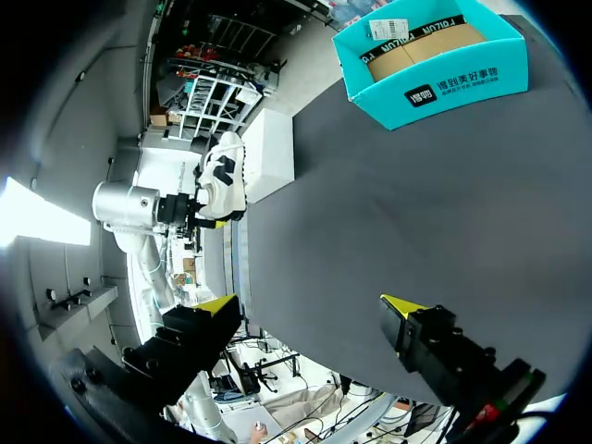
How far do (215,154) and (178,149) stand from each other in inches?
194.56

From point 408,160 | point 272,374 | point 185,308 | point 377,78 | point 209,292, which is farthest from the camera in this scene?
point 209,292

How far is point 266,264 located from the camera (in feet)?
2.839

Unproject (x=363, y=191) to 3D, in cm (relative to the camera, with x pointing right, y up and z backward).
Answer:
(13.7, 9.3, -47.3)

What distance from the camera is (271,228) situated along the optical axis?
84.0 cm

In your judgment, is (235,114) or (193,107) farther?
(235,114)

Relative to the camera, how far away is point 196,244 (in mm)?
3538

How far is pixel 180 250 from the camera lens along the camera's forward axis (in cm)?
370.9

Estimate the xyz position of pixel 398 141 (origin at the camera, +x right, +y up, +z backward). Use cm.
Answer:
(20.8, 20.4, -39.1)

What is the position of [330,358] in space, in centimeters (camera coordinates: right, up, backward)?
(6.7, -42.3, -52.3)

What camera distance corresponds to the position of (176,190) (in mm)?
3835

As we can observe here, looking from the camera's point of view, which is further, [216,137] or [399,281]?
[216,137]

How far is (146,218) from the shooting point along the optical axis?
1.072 ft

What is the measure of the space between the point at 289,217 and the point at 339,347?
0.490 metres

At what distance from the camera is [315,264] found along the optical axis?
0.603 m

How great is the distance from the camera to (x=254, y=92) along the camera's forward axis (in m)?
2.778

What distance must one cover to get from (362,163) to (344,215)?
15.0cm

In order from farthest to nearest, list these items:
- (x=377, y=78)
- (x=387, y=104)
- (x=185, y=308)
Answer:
1. (x=377, y=78)
2. (x=387, y=104)
3. (x=185, y=308)

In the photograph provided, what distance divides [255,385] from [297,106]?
4116 millimetres

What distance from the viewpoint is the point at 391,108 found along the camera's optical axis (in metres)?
0.320

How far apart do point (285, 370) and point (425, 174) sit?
281.9 centimetres

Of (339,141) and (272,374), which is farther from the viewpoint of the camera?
(272,374)

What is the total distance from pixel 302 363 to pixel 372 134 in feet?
7.607
